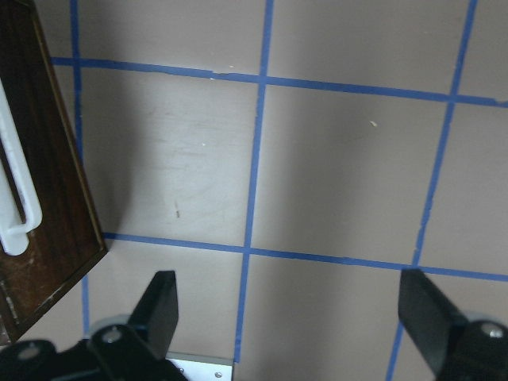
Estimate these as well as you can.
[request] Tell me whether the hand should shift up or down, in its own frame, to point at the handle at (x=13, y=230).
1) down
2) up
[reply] 1
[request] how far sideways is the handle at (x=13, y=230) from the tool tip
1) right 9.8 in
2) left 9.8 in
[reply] 2
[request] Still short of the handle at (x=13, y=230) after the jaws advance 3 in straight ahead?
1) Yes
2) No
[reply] 1
